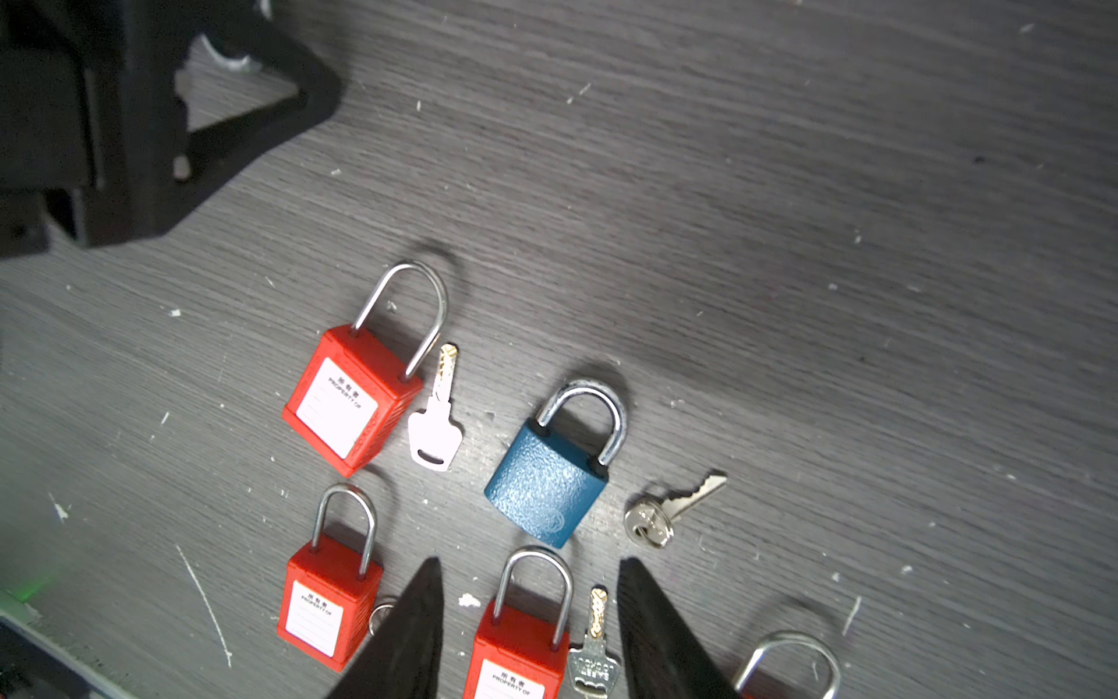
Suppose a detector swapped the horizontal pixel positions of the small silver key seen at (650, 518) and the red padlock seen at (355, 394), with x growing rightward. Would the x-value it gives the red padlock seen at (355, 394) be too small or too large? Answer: Too large
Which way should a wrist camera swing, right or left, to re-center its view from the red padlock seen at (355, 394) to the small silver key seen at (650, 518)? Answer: Right
